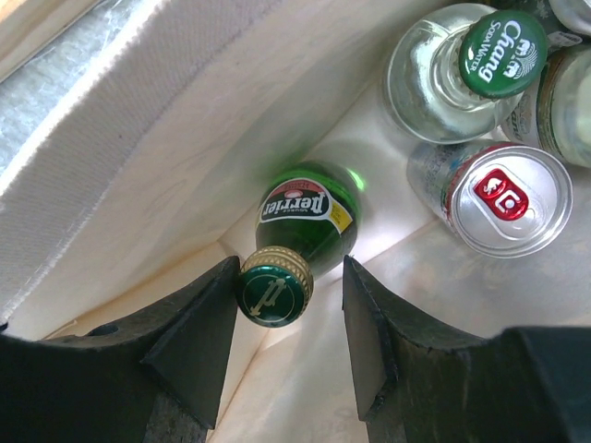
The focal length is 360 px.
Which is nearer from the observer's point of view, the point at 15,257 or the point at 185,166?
the point at 15,257

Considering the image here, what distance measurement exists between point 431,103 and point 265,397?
0.203 m

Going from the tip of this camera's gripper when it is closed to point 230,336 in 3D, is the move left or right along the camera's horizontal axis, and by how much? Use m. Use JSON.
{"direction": "left", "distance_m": 0.021}

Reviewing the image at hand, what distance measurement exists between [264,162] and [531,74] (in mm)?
142

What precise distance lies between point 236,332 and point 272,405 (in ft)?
0.218

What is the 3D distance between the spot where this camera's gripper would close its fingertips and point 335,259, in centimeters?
3.9

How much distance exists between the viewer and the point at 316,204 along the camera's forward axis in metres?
0.176

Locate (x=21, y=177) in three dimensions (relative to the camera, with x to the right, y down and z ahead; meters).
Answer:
(-0.049, -0.007, 0.062)

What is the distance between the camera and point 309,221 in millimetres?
170

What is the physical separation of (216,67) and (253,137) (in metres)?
0.077

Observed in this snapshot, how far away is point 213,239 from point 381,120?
0.165m

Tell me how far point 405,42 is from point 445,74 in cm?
4.0

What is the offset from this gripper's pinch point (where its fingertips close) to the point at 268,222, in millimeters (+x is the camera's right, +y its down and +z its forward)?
(-11, -17, 25)

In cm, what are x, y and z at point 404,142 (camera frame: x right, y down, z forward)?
(7.9, -6.0, 28.1)

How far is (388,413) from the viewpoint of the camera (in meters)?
0.069

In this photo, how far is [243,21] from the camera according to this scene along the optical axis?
7.5cm

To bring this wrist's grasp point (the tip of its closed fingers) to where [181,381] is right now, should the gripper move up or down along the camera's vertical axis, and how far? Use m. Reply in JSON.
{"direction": "down", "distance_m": 0.018}

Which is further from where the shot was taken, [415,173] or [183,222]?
[415,173]

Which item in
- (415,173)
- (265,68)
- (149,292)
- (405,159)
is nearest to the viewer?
(265,68)

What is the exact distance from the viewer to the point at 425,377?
50 millimetres

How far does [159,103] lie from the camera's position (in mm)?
76

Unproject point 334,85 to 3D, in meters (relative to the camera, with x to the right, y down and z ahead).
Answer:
(0.017, -0.071, 0.190)

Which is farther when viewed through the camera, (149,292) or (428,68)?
(149,292)

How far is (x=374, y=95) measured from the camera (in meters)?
0.274

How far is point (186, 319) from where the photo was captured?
8.5 cm

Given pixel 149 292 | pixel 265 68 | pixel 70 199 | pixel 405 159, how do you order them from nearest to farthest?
pixel 70 199
pixel 265 68
pixel 149 292
pixel 405 159

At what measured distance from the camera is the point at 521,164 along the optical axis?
0.157 m
